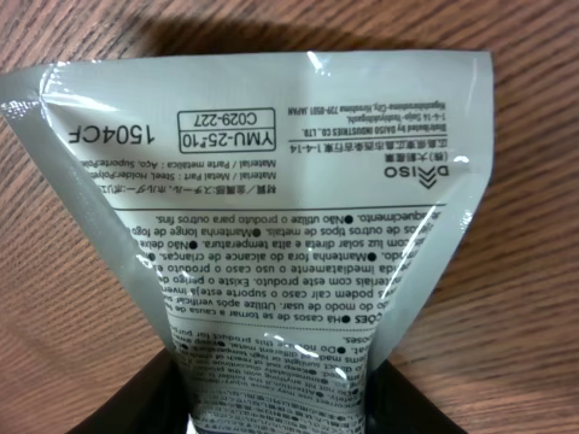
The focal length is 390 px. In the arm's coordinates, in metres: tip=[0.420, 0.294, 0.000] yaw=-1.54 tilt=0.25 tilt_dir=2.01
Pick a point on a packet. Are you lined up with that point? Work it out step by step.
Packet: at (251, 206)
Going straight down, the gripper lands at: (271, 359)
Error right in the image ≈ -0.002 m
Error up in the image ≈ 0.045 m
Image right, in the arm's axes = (cos(yaw), sin(yaw)) = (cos(-1.54), sin(-1.54)) = (0.031, -1.000)
Image up, in the arm's axes = (-sin(yaw), cos(yaw)) = (1.000, 0.031)
Move = error right · image right + error up · image up = -0.002 · (0.031, -1.000) + 0.045 · (1.000, 0.031) = (0.045, 0.003) m
New position = tip + move = (0.420, 0.294) + (0.045, 0.003) = (0.465, 0.297) m
Length of the move = √(0.045² + 0.003²) = 0.045 m
Lined up (within 0.02 m)? 0.045 ≥ 0.02, so no
